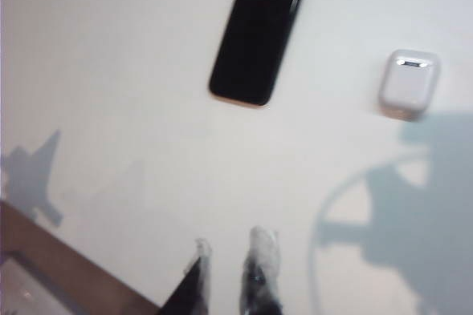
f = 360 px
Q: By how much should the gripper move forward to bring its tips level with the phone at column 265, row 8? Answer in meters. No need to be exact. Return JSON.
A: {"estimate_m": 0.36}
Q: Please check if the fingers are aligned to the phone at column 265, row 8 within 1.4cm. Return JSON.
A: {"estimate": false}
